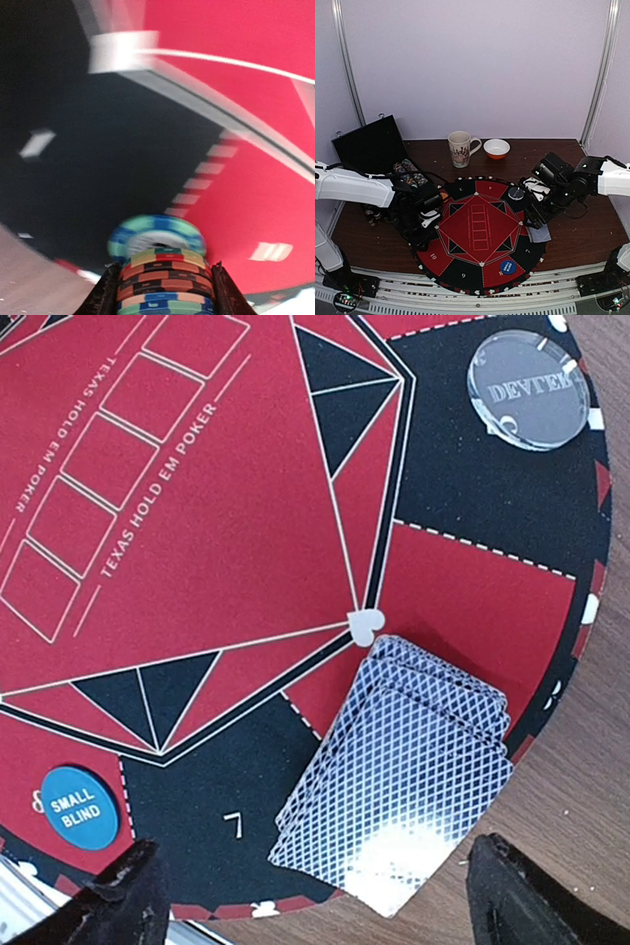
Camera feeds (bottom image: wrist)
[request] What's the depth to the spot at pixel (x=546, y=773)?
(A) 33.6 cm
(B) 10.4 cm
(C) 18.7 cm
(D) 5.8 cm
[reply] (C) 18.7 cm
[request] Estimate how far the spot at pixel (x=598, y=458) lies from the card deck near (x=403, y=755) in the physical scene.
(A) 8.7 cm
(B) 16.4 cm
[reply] (B) 16.4 cm
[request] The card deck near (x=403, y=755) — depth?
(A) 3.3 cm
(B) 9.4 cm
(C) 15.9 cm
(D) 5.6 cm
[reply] (C) 15.9 cm
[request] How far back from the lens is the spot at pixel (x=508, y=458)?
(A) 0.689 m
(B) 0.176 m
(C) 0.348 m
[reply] (B) 0.176 m
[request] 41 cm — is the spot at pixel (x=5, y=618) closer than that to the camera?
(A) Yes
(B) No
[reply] (A) Yes
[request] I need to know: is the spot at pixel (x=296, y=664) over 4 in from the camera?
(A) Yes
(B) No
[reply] (A) Yes
